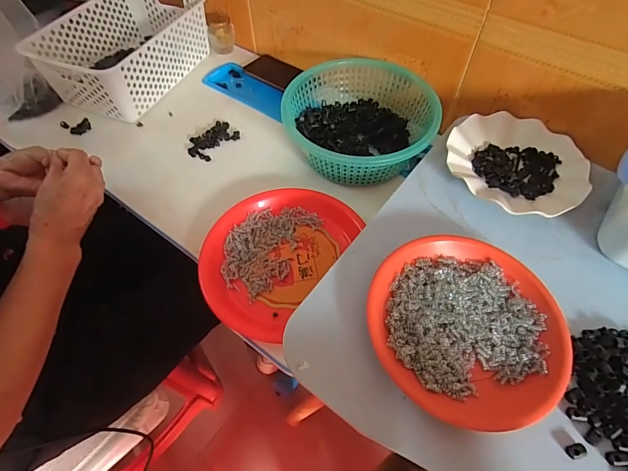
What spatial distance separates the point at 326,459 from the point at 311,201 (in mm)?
661

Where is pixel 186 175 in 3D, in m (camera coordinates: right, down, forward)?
(-0.209, -0.099, 0.597)

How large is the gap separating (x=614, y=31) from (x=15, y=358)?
72.1 centimetres

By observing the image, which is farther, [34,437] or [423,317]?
[34,437]

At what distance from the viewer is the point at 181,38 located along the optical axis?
0.68 meters

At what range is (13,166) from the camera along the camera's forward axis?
481 mm

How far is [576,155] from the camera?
1.627 ft

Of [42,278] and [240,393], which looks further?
[240,393]

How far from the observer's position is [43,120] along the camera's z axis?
65.9cm

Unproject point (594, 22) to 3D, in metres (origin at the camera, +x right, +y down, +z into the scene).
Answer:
(0.321, -0.244, 0.417)

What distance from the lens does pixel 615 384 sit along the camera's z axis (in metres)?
0.34

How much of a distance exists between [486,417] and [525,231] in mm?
242

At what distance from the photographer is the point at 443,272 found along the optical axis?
39.7 centimetres

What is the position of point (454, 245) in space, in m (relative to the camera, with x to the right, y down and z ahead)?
(0.161, 0.011, 0.416)

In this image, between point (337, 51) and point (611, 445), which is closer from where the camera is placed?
point (611, 445)

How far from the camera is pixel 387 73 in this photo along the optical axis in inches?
24.03

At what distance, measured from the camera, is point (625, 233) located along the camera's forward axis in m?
0.40

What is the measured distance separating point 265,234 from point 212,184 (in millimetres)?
140

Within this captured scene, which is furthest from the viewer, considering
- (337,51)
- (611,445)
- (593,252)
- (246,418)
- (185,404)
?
(246,418)

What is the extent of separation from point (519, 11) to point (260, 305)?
49.2cm

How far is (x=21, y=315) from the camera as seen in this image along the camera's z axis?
1.203ft

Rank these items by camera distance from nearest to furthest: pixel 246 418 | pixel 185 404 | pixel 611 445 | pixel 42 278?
pixel 611 445 → pixel 42 278 → pixel 185 404 → pixel 246 418

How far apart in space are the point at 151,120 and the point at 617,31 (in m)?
0.69
